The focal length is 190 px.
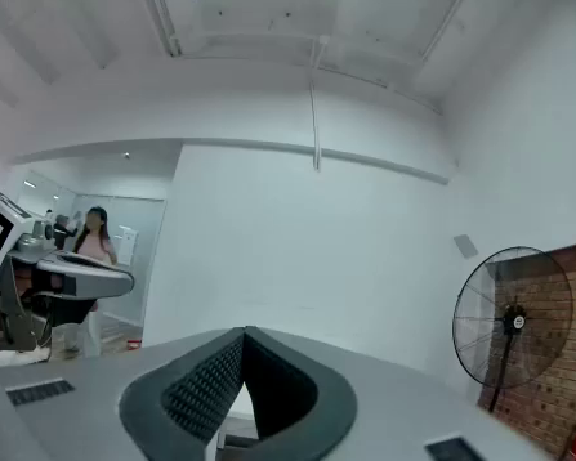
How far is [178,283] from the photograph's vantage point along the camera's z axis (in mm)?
1057

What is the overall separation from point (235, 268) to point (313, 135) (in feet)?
3.684

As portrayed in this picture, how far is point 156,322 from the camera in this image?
3.181ft

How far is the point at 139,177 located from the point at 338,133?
3.374 m

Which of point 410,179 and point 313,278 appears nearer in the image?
point 313,278

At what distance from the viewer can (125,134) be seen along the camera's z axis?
3.914ft

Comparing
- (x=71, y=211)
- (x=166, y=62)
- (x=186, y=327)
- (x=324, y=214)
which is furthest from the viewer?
(x=71, y=211)

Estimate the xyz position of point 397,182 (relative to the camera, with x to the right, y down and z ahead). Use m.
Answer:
(0.889, -0.380, 1.500)

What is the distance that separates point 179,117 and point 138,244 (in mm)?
2538

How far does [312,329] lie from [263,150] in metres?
1.270

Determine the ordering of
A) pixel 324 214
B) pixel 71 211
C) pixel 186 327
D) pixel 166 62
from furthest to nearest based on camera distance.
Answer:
pixel 71 211, pixel 166 62, pixel 324 214, pixel 186 327

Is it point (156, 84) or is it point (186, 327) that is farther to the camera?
point (156, 84)

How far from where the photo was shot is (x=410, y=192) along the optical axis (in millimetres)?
1498

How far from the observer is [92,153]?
4.120 ft

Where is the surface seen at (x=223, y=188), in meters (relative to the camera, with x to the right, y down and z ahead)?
(-0.433, -0.291, 1.256)

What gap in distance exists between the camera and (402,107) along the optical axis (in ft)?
5.515

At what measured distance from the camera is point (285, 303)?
3.748ft

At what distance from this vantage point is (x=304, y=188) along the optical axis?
1.349m

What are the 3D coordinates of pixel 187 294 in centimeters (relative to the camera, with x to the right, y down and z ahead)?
(-60.6, 40.1, 105.3)

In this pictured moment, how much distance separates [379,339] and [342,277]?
497 mm

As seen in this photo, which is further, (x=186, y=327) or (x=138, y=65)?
(x=138, y=65)

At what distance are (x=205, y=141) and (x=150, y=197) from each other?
234.2 centimetres

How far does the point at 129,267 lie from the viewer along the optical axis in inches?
102.64
